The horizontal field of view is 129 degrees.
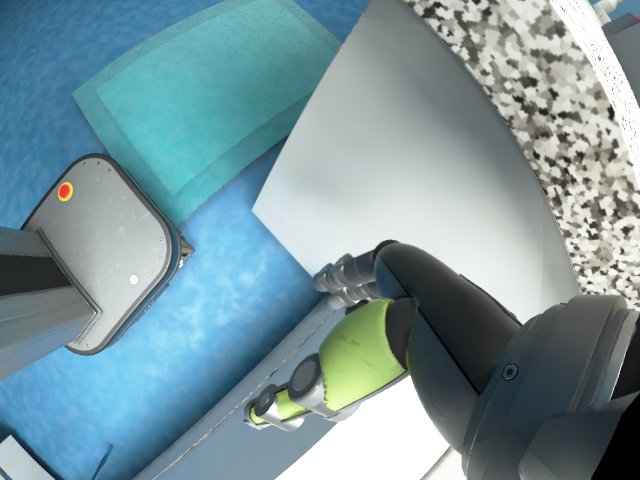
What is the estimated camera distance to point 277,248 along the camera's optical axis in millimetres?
893

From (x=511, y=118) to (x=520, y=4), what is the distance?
0.054 metres

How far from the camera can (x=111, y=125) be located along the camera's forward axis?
715 mm

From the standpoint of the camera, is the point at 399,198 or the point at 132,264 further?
the point at 132,264

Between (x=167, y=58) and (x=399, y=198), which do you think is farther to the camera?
(x=167, y=58)

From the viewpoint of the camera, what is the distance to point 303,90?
0.939m

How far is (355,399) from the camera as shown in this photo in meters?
0.088

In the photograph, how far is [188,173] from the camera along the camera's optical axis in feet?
2.606

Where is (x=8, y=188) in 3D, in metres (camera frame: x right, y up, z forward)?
(-1.140, 0.189, 0.572)

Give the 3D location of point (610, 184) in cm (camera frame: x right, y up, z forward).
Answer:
(12.9, 2.5, 7.7)

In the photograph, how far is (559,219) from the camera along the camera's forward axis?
0.113 m

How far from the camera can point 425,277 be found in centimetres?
9.1

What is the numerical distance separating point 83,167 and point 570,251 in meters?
0.832

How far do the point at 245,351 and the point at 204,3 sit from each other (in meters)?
1.405

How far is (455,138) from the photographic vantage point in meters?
0.169

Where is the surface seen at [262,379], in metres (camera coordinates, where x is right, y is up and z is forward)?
(-0.161, -0.392, 0.721)

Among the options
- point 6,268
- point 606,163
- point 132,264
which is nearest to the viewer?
point 606,163

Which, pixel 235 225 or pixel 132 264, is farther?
pixel 235 225

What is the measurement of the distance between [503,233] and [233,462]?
64.2cm

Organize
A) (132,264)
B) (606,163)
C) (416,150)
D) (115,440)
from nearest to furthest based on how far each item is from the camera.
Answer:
(606,163), (416,150), (132,264), (115,440)

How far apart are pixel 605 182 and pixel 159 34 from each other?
1.282 meters

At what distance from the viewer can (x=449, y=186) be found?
0.205 meters

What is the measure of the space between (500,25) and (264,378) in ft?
2.725
